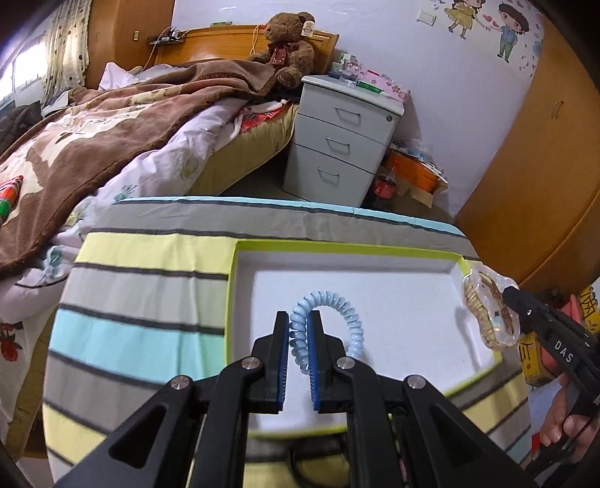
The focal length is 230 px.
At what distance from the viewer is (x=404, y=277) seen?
9.66 inches

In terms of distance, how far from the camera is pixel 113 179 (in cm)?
32.6

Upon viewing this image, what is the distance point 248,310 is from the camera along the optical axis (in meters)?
0.187

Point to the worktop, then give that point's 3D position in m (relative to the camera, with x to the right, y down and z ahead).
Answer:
(150,285), at (-0.134, 0.025, 0.180)

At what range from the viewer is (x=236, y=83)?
64.7cm

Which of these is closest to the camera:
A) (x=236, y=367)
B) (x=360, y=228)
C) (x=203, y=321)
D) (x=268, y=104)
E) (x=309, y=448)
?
(x=236, y=367)

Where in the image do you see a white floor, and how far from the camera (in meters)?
[400,313], 0.214 meters

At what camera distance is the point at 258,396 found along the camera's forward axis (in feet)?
0.208

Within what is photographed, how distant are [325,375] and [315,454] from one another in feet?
0.384

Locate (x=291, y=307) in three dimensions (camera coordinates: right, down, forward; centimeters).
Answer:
(-0.5, 4.2, 19.6)

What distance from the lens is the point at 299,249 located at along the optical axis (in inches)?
8.26

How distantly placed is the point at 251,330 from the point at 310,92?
87.9 cm

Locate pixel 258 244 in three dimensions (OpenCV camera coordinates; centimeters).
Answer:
(-3.3, -1.2, 19.9)

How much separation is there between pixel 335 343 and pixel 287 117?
94.2 cm

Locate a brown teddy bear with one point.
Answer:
(291, 49)

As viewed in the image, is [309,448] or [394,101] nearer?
[309,448]

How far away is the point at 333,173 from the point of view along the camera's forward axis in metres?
0.947

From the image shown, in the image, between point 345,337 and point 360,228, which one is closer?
point 345,337

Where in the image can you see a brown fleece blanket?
(113, 124)

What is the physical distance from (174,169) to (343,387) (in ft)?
1.626

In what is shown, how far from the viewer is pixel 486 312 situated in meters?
0.161
